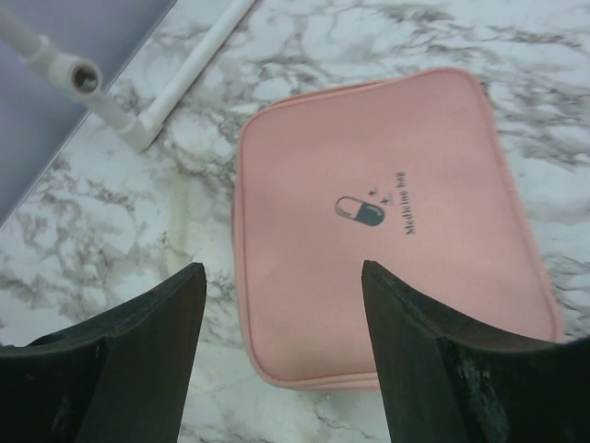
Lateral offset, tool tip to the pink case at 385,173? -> Right: 78 mm.
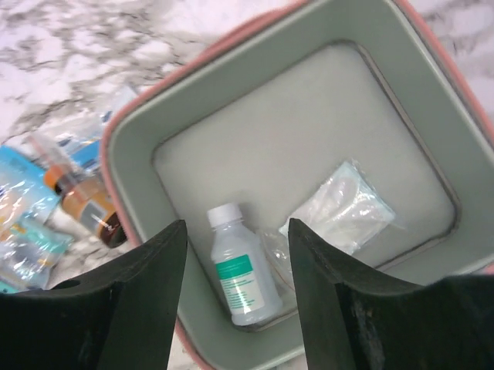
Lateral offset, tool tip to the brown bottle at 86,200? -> Left: 144 mm.
